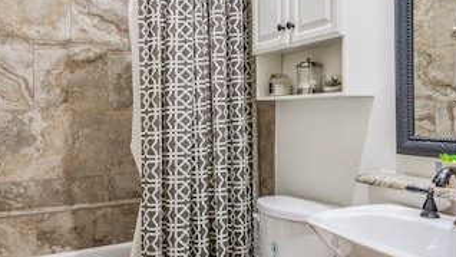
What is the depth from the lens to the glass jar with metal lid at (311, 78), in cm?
172.9
